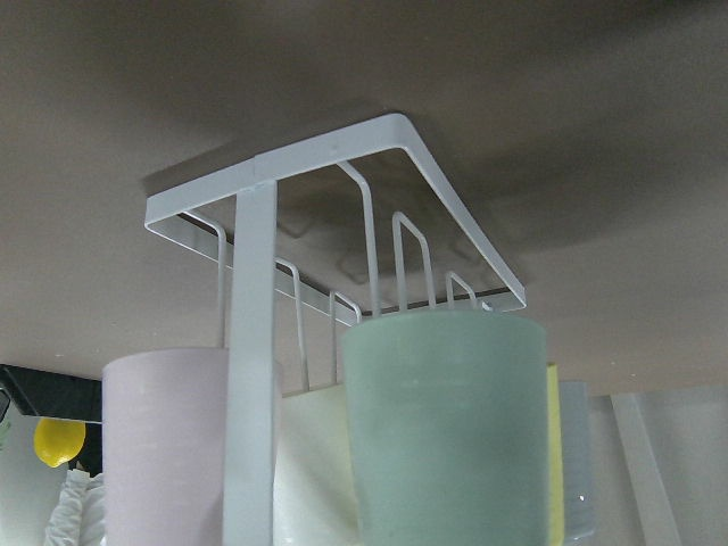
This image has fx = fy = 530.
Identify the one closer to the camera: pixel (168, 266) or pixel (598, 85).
Between pixel (168, 266) and pixel (598, 85), the one closer to the camera is pixel (598, 85).
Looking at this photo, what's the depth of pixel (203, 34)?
Measured from the camera, pixel (203, 34) is 16 centimetres away.
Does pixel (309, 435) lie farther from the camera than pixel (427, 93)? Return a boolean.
True
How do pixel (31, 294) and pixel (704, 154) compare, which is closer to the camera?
Between pixel (31, 294) and pixel (704, 154), the one more in the foreground is pixel (704, 154).
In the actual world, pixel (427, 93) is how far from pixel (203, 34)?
Straight-line distance, pixel (427, 93) to pixel (203, 34): 8 centimetres.
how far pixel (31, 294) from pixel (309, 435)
In the real scene, pixel (31, 294) and pixel (309, 435) are separated by 23 centimetres, point to point.
